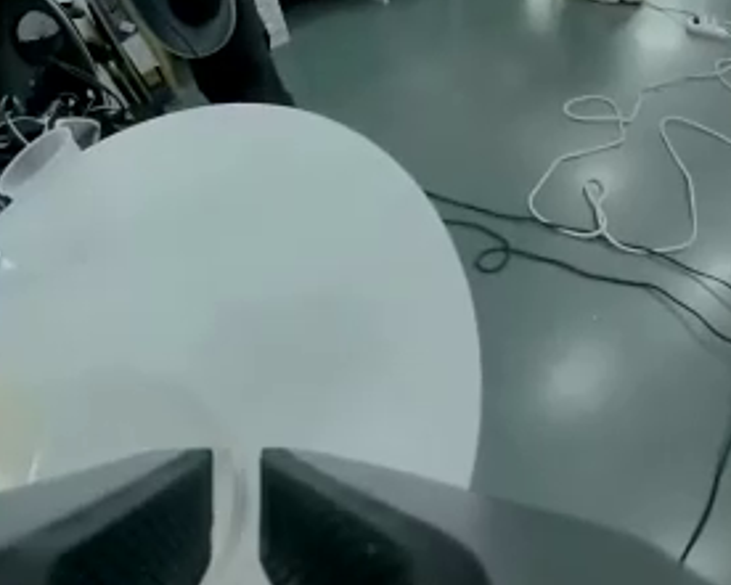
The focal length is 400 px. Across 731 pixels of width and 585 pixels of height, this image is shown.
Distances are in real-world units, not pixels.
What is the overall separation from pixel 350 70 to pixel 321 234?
5.206ft

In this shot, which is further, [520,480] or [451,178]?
[451,178]

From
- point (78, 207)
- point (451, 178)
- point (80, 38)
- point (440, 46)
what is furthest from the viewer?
point (440, 46)

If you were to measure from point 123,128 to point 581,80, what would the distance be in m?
1.475

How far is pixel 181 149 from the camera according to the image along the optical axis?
0.974ft

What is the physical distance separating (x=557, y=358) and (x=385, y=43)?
148.3cm

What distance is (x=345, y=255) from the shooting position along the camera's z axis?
0.216m

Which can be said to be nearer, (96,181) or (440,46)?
(96,181)

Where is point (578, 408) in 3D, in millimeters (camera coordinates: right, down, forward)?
(413, 222, 764)

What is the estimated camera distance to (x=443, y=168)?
1160 mm

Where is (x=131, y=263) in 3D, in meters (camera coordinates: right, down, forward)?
(-0.156, -0.018, 0.236)

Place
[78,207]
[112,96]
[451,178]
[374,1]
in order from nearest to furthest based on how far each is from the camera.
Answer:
[78,207] < [112,96] < [451,178] < [374,1]

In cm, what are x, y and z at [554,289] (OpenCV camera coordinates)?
(42.3, -0.1, 90.7)

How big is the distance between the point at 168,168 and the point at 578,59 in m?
1.649

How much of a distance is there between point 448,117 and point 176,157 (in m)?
1.171

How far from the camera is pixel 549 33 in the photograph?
149.5 cm

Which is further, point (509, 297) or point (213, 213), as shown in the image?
point (509, 297)

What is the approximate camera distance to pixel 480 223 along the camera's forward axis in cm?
103.4

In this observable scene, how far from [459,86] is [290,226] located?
1384 millimetres

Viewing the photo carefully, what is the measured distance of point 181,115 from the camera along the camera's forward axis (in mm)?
327

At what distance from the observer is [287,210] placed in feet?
0.787

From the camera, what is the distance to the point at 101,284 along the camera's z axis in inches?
9.06

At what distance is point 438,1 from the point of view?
178.4cm
